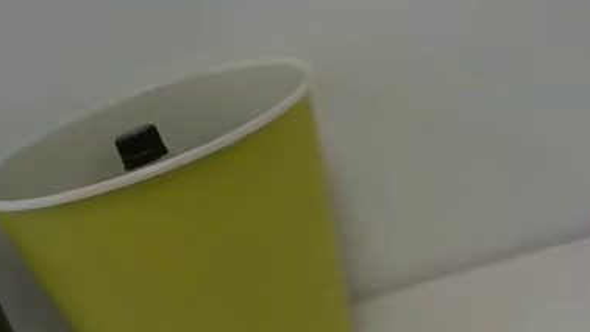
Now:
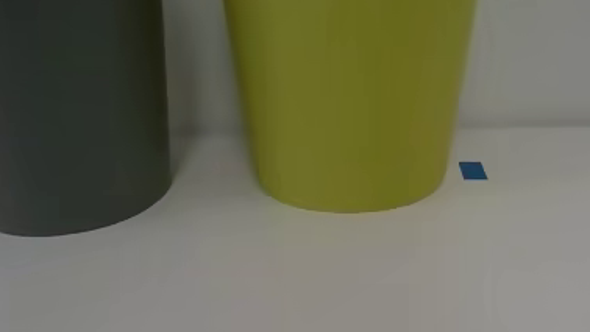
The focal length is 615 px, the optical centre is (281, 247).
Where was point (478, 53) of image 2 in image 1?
[368, 224]
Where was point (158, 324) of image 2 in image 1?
out of view
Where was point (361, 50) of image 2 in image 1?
out of view
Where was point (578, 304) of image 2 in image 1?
out of view
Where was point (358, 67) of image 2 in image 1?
out of view
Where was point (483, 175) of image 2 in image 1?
out of view
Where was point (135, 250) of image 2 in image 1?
out of view
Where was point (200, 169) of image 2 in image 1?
out of view
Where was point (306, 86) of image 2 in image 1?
out of view
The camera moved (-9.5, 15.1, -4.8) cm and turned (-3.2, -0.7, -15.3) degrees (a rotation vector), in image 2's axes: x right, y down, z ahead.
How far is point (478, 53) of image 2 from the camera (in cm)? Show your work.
Same point in image 1: (368, 224)
Lens distortion: small
Corrected for the turn = (368, 224) rotated by (3.2, 0.7, 15.3) degrees = (383, 215)
Disparity in y = 215 − 53 = 162 px
Pixels from centre = 215 − 247 = -32 px
Depth = (focal length × move down − pixels from centre × move ahead) / disparity = (615 × 15.1 − (-32) × (-4.8)) / 162 = (9286.5 − 153.6) / 162 = 9132.9 / 162 = 56.4 cm
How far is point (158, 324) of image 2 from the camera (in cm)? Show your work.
Same point in image 1: out of view, so can't triangulate
Depth ≈ 34.3 cm
